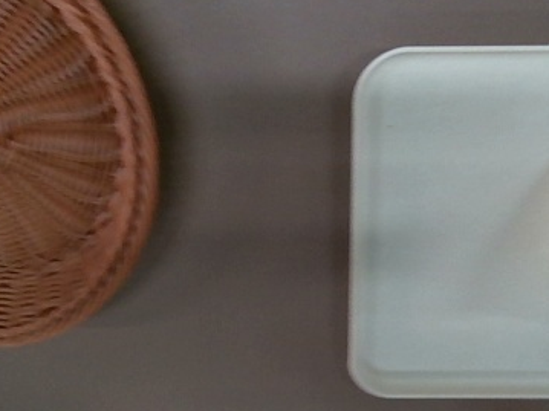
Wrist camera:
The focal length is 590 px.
camera to the tray seen at (453, 188) distance pls
(Use "skip" if it's out of view.) Answer: 40.7 centimetres
